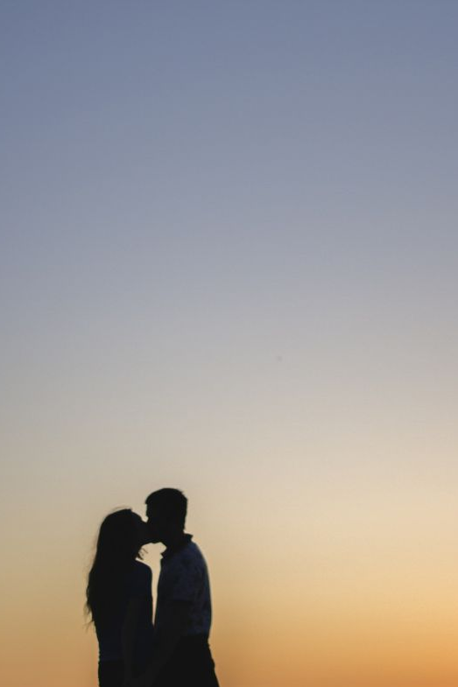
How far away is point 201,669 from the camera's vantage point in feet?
26.7

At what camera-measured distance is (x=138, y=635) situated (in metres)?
8.37

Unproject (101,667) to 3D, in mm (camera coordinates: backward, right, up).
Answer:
(-8596, -981, -2498)

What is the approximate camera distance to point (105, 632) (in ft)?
28.2

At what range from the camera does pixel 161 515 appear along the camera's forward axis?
8.21 m

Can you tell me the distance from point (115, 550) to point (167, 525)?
0.54 m

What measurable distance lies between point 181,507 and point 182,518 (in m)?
0.08

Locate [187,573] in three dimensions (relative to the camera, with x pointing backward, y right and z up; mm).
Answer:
(-8013, -297, -1656)

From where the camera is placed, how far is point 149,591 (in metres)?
8.47

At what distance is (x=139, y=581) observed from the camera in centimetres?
845

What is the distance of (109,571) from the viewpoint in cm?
847

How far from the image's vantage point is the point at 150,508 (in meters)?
8.28

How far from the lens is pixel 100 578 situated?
8.51 m

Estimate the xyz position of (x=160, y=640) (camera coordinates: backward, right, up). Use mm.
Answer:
(-8023, -490, -2133)
